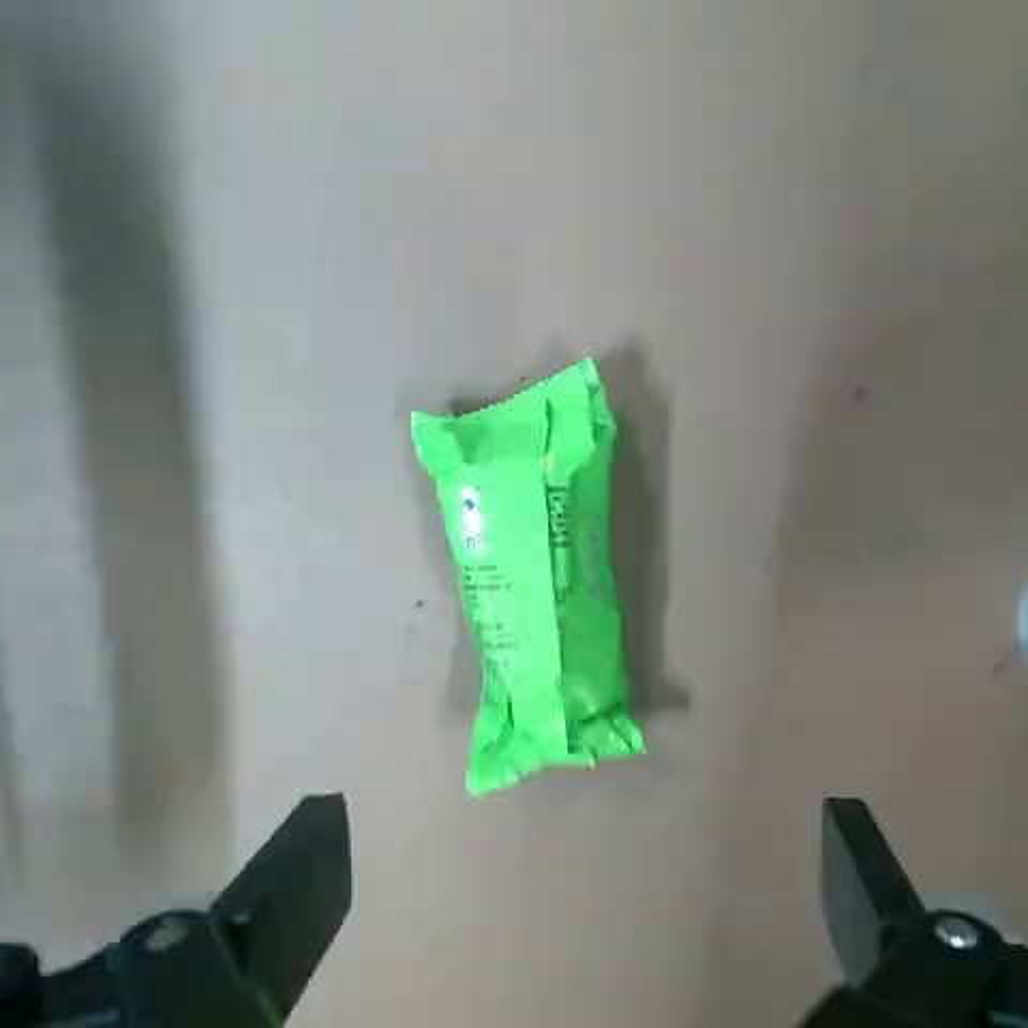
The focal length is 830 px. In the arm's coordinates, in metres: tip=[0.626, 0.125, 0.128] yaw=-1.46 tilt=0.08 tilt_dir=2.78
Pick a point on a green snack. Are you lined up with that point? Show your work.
Green snack: at (517, 470)
Going straight down, the gripper lands at: (623, 630)
Error right in the picture ≈ -0.027 m
Error up in the picture ≈ 0.052 m
Picture right, in the arm's axes = (cos(yaw), sin(yaw)) = (cos(-1.46), sin(-1.46)) = (0.111, -0.994)
Picture up, in the arm's axes = (-sin(yaw), cos(yaw)) = (0.994, 0.111)
Move = error right × picture right + error up × picture up = -0.027 × (0.111, -0.994) + 0.052 × (0.994, 0.111) = (0.049, 0.033) m
Target = tip + move = (0.626, 0.125) + (0.049, 0.033) = (0.675, 0.158) m
Distance to move = √(0.049² + 0.033²) = 0.059 m
Lined up (within 0.02 m)? 0.059 ≥ 0.02, so no
